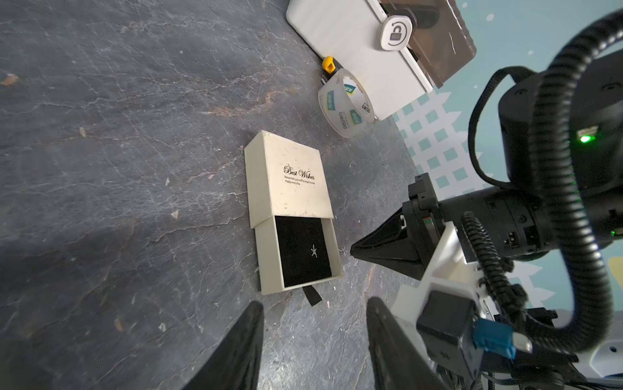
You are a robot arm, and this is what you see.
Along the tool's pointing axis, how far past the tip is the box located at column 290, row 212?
Roughly 9.9 cm.
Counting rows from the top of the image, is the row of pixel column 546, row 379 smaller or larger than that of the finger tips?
Larger.
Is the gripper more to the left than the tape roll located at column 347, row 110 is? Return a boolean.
True
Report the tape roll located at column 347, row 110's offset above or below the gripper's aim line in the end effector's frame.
3.5 cm up.
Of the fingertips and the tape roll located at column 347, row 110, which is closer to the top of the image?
The tape roll located at column 347, row 110.
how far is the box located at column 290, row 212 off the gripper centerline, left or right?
2.0 cm left.
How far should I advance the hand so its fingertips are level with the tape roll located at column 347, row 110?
Roughly 31.2 cm.
